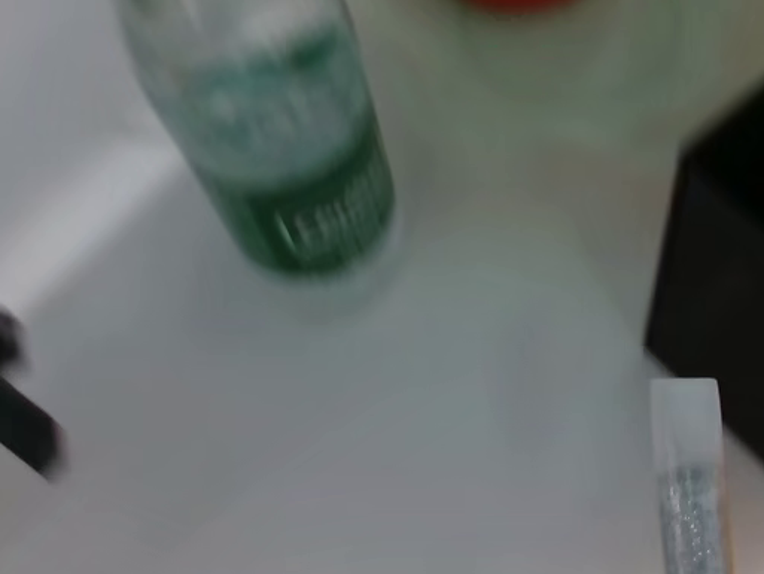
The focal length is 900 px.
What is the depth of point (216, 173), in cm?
25.7
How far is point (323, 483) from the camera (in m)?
0.300
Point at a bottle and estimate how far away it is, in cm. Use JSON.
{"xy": [233, 12], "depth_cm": 21.9}
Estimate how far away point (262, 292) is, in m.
0.334
